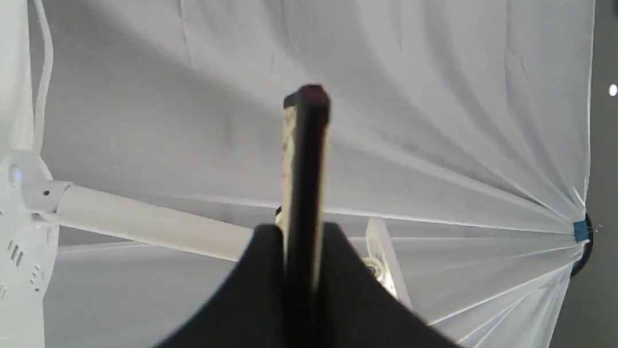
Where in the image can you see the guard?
[305, 161]

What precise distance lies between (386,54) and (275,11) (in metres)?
0.293

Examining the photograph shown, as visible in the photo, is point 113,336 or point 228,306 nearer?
point 228,306

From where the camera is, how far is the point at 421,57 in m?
1.286

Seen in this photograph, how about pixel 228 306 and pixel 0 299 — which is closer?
pixel 228 306

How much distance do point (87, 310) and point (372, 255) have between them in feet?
3.445

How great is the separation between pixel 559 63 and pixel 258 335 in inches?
57.31

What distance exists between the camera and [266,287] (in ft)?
0.287

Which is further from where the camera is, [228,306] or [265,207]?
[265,207]

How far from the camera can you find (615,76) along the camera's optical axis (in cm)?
136.6

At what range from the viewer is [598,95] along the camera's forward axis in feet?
4.492

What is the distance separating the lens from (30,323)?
0.497 m

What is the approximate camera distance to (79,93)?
1.196 metres

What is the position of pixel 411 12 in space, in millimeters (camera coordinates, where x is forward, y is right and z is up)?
(1261, 253, 397)

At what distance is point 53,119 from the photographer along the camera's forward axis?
119.2 cm

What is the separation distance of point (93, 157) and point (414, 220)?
0.815 m

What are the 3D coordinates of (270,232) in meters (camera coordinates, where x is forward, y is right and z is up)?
(0.111, -0.008, -0.013)

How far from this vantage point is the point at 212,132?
125.9cm
